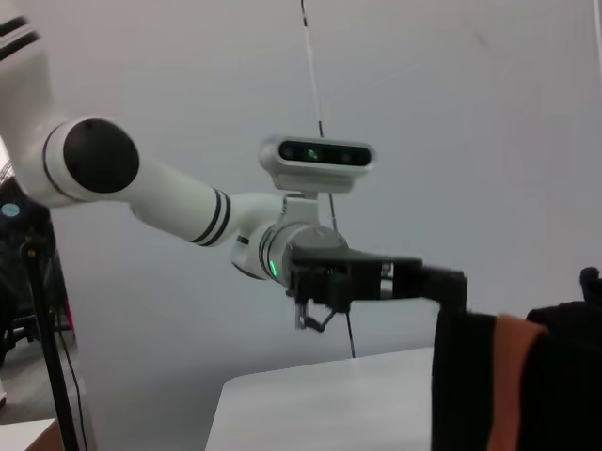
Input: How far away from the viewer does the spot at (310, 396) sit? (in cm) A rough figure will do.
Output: 74 cm
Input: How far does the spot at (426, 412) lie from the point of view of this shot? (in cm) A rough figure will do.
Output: 65 cm
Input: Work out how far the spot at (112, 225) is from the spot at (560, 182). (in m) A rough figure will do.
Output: 0.65 m
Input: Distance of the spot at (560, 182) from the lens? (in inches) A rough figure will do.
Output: 33 in
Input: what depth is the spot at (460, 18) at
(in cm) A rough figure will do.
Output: 79 cm
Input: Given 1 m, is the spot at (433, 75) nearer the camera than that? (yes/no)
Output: Yes
